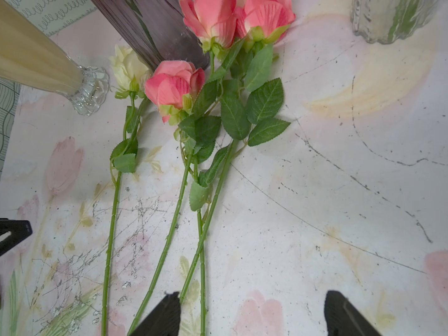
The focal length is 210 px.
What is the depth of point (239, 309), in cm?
22.8
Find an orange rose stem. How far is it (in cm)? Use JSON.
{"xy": [187, 165], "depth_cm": 26.4}
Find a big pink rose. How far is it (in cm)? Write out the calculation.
Pixel: (172, 88)
Edge pixels: (159, 110), (187, 62)
Size in the image = √((187 - 159)² + (110 - 62)²) = 56 px
Actual size ≈ 6.7 cm
Distance from the camera = focal length × actual size / size in the image = 210 × 6.7 / 56 = 25.1 cm
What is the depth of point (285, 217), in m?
0.23
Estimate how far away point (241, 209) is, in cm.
24.8
